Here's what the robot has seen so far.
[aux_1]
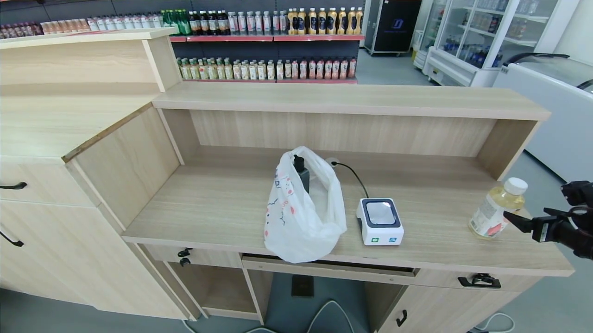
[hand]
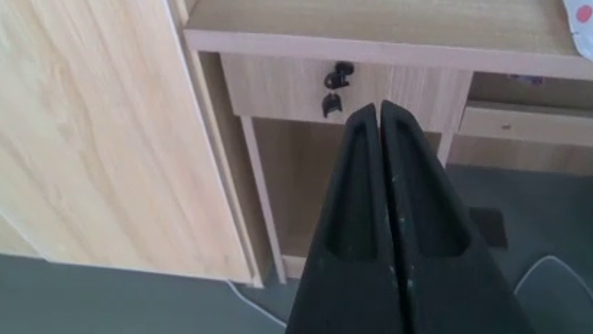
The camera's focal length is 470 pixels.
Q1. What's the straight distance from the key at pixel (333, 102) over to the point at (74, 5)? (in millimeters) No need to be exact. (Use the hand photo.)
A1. 278

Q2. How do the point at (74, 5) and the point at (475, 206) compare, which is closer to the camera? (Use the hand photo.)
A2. point at (74, 5)

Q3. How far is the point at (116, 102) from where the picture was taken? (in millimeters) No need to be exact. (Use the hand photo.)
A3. 581

